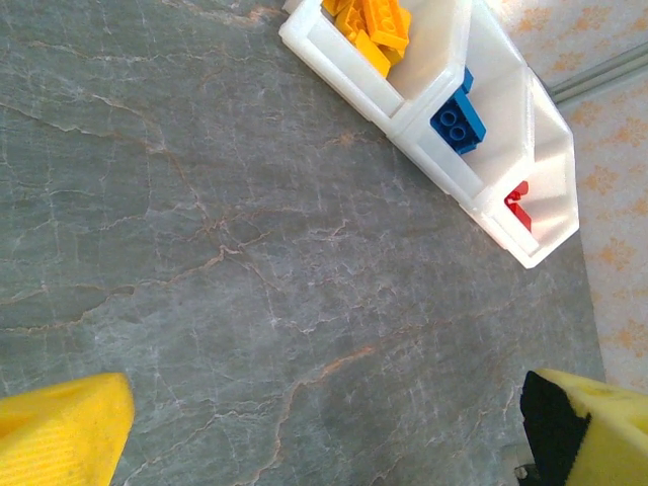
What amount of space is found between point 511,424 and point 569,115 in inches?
26.27

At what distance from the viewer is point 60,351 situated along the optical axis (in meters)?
0.171

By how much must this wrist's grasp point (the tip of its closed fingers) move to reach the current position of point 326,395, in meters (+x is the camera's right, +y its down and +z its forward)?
(0.004, 0.064, 0.165)

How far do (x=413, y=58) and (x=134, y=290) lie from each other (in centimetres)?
29.2

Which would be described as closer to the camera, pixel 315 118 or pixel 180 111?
pixel 180 111

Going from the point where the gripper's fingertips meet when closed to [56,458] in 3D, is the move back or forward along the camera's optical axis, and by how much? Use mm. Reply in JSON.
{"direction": "back", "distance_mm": 23}

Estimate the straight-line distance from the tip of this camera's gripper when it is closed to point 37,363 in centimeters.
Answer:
14.0

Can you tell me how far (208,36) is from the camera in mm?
258

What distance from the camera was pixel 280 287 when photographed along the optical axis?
253 mm

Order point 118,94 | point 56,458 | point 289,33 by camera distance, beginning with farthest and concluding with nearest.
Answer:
point 289,33 → point 118,94 → point 56,458

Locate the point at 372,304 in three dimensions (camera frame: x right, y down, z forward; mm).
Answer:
(40, 46, 304)

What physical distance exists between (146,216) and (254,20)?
0.175m

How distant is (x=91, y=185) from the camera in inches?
7.61

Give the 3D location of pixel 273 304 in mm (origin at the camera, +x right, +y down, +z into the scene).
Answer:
(-28, 37, 247)

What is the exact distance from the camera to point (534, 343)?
47.2 centimetres

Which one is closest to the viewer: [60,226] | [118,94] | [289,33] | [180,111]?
[60,226]

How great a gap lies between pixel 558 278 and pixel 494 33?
1.165ft

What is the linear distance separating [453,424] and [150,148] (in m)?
0.316

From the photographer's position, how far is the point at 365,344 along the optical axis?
29.0 centimetres

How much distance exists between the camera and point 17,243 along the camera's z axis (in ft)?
0.556

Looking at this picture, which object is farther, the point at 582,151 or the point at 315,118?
the point at 582,151

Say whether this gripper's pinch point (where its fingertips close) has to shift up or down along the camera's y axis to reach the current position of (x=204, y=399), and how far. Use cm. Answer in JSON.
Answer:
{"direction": "down", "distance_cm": 4.6}

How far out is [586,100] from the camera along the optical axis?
0.774 meters

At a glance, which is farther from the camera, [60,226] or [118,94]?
[118,94]

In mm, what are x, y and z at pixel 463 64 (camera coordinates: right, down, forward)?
(115, -144, 317)

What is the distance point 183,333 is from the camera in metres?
0.207

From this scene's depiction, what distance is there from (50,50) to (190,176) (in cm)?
8.9
